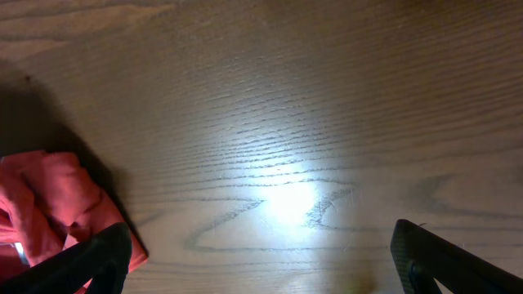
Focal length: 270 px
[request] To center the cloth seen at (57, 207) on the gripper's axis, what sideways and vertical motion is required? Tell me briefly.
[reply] Shift 191 millimeters to the left and 85 millimeters down.
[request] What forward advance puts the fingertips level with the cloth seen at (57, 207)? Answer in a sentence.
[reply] Depth-wise, along the approach, the cloth seen at (57, 207) lies in front of the fingers by 128 millimeters.
